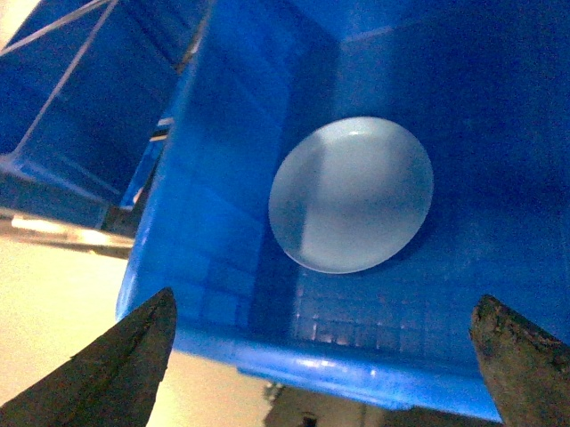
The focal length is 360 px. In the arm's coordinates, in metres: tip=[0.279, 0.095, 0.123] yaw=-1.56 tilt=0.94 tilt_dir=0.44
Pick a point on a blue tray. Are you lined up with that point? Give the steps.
Blue tray: pixel (392, 307)
Spot straight below the gripper: (445, 323)
Error right in the image ≈ -0.045 m
Error up in the image ≈ 0.015 m
Image right, in the arm's axes = (cos(yaw), sin(yaw)) = (cos(-1.56), sin(-1.56)) = (0.011, -1.000)
Image up, in the arm's axes = (-sin(yaw), cos(yaw)) = (1.000, 0.011)
Move = error right × image right + error up × image up = -0.045 × (0.011, -1.000) + 0.015 × (1.000, 0.011) = (0.015, 0.045) m
Target = tip + move = (0.279, 0.095) + (0.015, 0.045) = (0.294, 0.140) m
Distance to move = √(0.015² + 0.045²) = 0.047 m
Lined up (within 0.02 m)? 0.047 ≥ 0.02, so no
